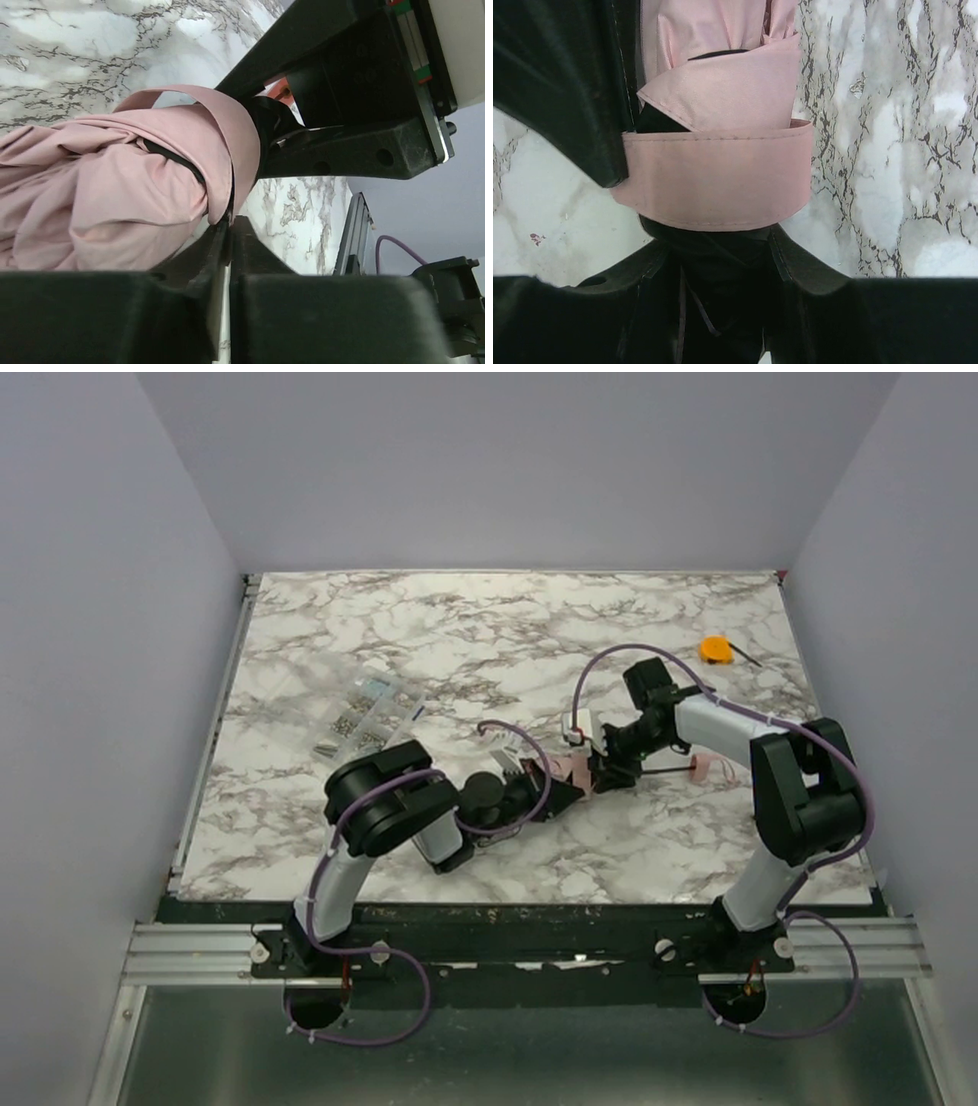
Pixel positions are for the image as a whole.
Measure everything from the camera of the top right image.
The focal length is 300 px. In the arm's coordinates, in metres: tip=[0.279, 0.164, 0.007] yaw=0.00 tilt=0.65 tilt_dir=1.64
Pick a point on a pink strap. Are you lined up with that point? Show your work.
Pink strap: at (713, 178)
Spot straight below the gripper: (725, 222)
Gap right in the image ~ 0.001 m
Gap up in the image ~ 0.034 m
Image right, in the arm's axes = (cos(yaw), sin(yaw)) = (cos(0.00), sin(0.00)) = (1.000, 0.000)
Image up, in the arm's axes = (-sin(yaw), cos(yaw)) = (0.000, 1.000)
Move = gap right * image right + gap up * image up = 0.001 * (1.000, 0.000) + 0.034 * (0.000, 1.000) = (0.001, 0.034) m
New position = tip + move = (0.279, 0.164) + (0.001, 0.034) = (0.280, 0.198) m
Distance to move = sqrt(0.001**2 + 0.034**2) = 0.034 m
Lined up (within 0.02 m)? 0.034 >= 0.02, so no
